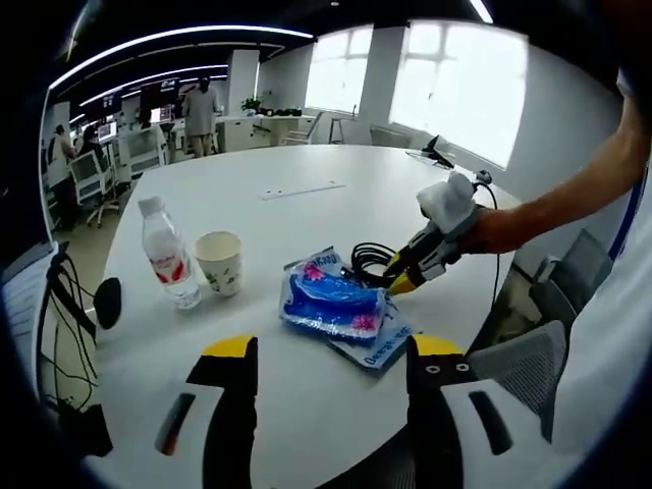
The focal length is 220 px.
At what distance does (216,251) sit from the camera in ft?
0.914

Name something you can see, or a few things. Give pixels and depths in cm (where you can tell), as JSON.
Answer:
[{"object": "cable", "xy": [372, 255]}, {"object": "blue packet", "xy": [334, 303], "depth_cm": 27.9}, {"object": "flat strip", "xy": [295, 188], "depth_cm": 63.7}, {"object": "water bottle", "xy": [168, 253]}]

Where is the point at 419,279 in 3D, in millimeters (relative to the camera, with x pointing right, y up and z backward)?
(126, -53, -292)

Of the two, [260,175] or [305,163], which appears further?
[305,163]

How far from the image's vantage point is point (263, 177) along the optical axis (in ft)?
2.257

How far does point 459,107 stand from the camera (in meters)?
1.877

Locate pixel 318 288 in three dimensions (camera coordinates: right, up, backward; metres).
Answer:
(-0.021, -0.066, -0.310)

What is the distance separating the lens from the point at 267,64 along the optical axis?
14.866 ft

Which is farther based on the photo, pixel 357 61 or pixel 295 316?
pixel 357 61

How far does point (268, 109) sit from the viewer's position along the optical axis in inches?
124.34

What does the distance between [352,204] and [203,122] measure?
101.81 inches

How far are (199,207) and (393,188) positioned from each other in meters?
0.656

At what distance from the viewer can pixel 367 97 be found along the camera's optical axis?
9.287 ft

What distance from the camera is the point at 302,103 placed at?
13.821ft

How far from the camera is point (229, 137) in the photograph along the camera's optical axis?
2669 millimetres

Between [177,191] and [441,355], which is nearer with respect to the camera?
[441,355]

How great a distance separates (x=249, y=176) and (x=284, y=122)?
10.651ft

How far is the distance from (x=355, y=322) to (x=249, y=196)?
463mm
